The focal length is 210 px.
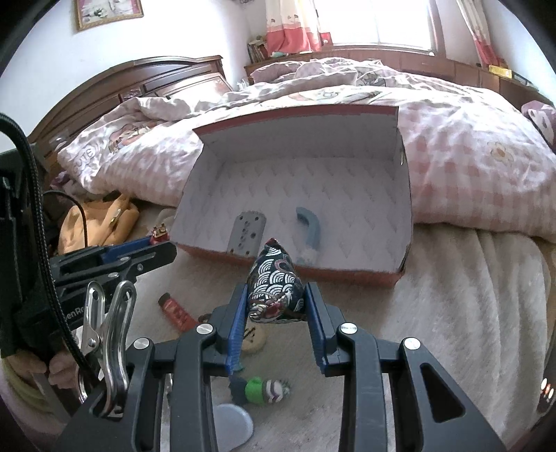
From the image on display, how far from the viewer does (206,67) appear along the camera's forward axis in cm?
137.1

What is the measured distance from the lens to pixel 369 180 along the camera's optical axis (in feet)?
0.802

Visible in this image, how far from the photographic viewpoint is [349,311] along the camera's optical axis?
0.187m

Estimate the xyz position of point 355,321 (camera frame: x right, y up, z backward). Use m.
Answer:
(0.072, -0.081, -0.177)

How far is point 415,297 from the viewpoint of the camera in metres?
0.174

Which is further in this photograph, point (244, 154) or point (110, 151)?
point (110, 151)

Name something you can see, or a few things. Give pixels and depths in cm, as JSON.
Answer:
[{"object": "patterned pouch", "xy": [275, 289], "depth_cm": 10.8}]

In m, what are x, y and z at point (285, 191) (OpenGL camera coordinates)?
(0.010, 0.056, -0.280)

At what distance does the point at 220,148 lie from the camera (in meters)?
0.309

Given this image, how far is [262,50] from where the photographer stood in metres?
1.820

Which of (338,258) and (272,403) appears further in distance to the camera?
(338,258)

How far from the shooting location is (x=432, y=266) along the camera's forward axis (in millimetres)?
189

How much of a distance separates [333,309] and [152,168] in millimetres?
464

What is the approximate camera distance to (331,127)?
225 millimetres

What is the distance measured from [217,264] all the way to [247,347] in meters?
0.128

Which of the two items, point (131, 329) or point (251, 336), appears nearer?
point (251, 336)

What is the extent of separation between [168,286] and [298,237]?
0.623ft

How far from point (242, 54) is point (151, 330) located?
268.9 centimetres
